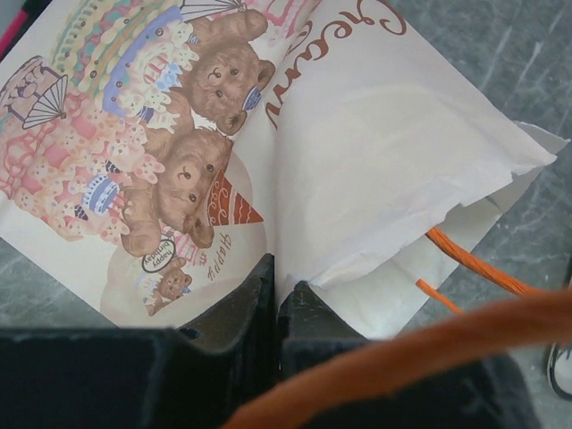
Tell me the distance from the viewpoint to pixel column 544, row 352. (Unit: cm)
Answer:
43.9 cm
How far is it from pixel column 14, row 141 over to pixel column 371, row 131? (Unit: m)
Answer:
0.295 m
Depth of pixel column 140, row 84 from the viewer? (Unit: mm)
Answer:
294 mm
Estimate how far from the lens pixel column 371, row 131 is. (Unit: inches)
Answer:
5.7 in
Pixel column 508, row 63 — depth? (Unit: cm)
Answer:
39.3 cm
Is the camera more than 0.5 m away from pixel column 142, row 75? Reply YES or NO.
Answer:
NO
